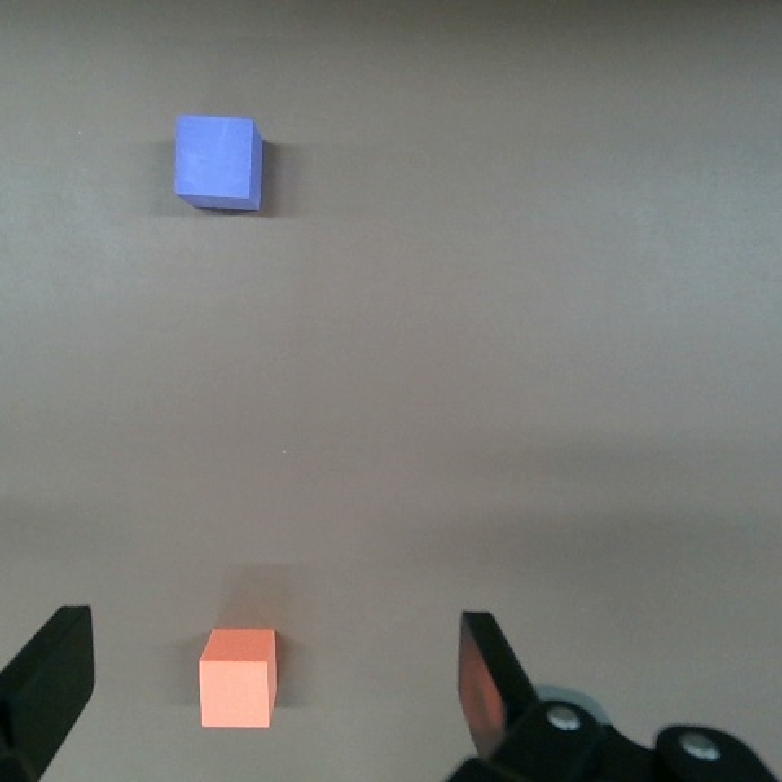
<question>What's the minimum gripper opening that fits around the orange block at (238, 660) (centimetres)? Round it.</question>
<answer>approx. 7cm</answer>
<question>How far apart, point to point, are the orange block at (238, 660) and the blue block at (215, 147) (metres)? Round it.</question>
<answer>approx. 0.43m</answer>
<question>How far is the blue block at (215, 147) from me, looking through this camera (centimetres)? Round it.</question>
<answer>approx. 49cm</answer>
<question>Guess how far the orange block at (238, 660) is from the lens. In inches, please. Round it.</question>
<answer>approx. 22in</answer>
